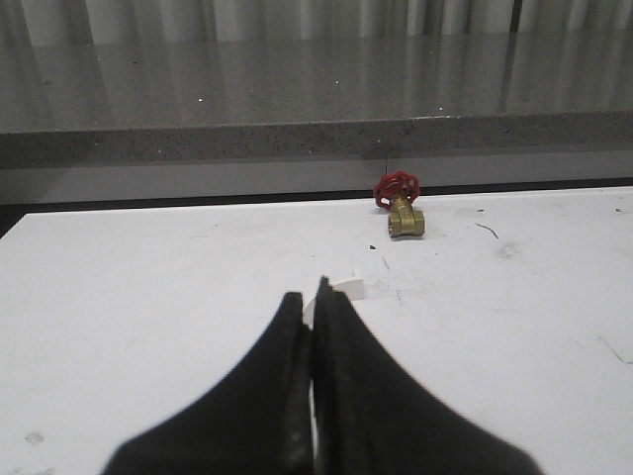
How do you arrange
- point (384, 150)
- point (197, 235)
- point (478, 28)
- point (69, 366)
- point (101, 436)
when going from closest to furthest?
point (101, 436)
point (69, 366)
point (197, 235)
point (384, 150)
point (478, 28)

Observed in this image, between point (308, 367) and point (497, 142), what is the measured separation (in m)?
0.513

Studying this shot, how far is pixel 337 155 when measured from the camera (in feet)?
1.837

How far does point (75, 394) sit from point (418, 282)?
10.90 inches

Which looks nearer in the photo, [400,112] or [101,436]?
[101,436]

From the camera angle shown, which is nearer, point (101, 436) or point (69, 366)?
point (101, 436)

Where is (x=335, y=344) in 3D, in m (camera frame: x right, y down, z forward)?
(0.003, 0.024, 0.092)

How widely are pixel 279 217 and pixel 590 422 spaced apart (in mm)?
346

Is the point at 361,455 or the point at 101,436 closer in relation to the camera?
the point at 361,455

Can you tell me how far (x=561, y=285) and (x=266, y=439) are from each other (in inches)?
16.49

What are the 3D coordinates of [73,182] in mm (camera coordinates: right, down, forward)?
(-281, -38, 563)

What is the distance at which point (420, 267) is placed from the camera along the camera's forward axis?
448mm

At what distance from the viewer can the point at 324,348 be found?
0.325 ft

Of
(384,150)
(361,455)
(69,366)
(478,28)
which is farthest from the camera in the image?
(478,28)

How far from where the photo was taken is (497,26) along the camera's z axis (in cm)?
112.2

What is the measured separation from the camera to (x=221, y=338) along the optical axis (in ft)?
1.213

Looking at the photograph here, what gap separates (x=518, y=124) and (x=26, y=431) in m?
0.527

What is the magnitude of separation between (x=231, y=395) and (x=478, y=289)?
376 millimetres

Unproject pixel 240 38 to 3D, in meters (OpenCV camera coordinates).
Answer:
(-0.174, -0.403, 1.108)

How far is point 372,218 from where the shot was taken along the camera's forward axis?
21.10 inches

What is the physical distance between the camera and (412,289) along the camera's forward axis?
0.420 meters

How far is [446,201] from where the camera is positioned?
0.567 metres

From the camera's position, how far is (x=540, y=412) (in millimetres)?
304
